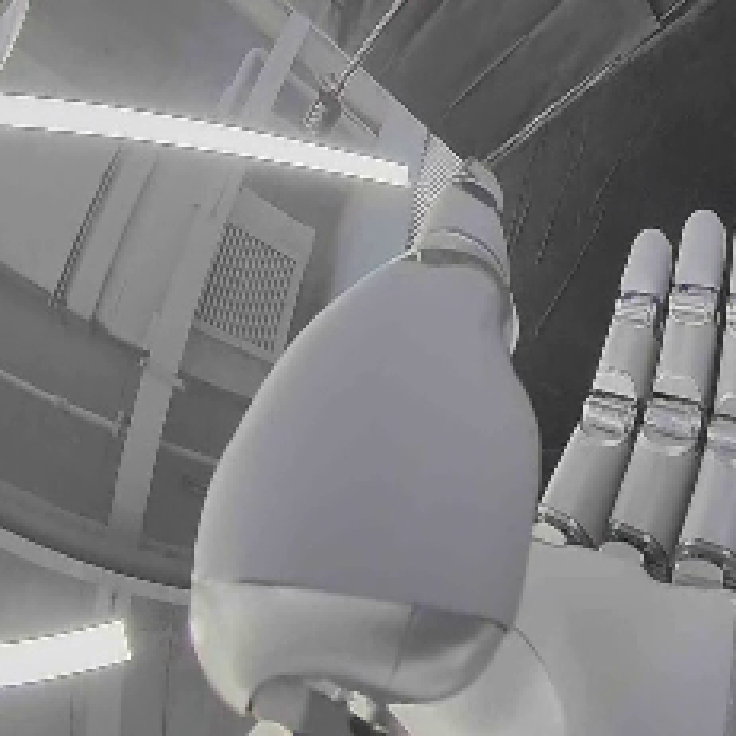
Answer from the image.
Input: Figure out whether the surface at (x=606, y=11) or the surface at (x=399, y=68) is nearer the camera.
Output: the surface at (x=606, y=11)
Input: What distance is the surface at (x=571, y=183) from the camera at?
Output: 105.3 centimeters
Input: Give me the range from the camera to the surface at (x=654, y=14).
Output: 84.4 centimeters
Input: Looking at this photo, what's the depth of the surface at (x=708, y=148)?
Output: 65.5 centimeters
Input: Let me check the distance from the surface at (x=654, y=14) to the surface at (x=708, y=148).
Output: 48.6 centimeters
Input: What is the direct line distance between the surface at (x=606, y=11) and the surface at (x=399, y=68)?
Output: 65.4 centimeters
